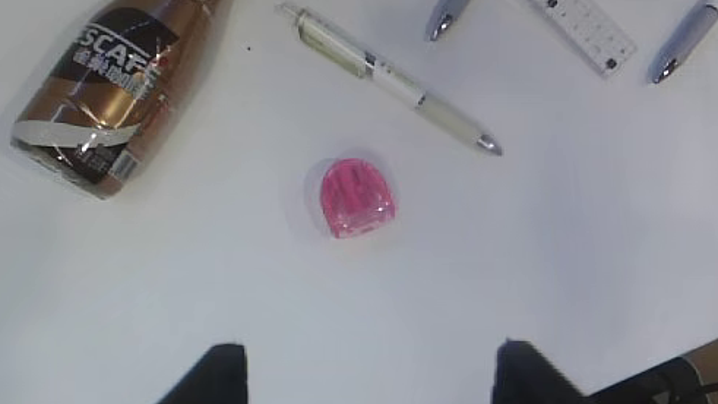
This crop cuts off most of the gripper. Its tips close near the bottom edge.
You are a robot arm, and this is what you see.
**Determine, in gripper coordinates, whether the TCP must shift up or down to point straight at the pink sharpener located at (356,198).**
down

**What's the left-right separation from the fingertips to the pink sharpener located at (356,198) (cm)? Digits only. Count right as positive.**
-0.4

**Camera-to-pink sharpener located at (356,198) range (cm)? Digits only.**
38.7

